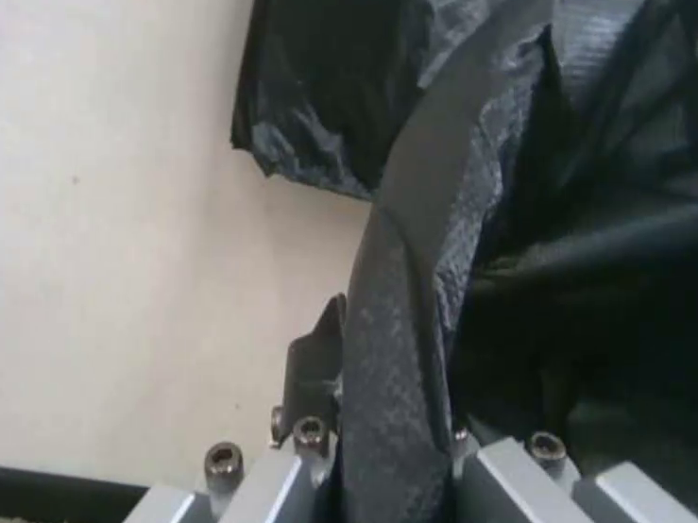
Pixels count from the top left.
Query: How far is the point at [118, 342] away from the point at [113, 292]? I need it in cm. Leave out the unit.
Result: 4.5
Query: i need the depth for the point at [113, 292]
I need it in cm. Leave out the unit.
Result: 43.3
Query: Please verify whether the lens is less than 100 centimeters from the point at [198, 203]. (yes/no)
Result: Yes
